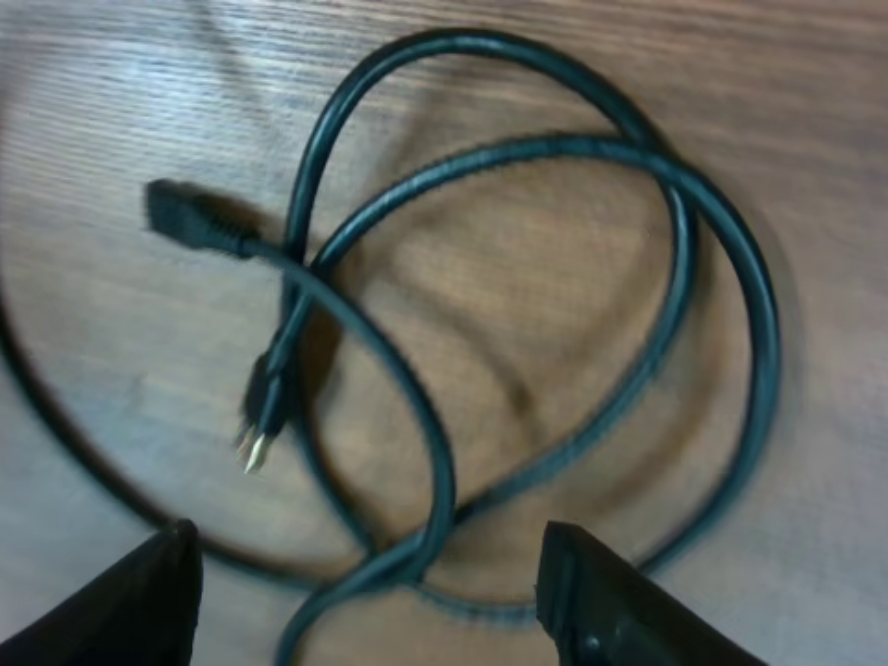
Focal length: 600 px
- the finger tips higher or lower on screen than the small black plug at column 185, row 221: lower
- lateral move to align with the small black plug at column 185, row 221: 2 in left
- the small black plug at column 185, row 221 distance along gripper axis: 4 in
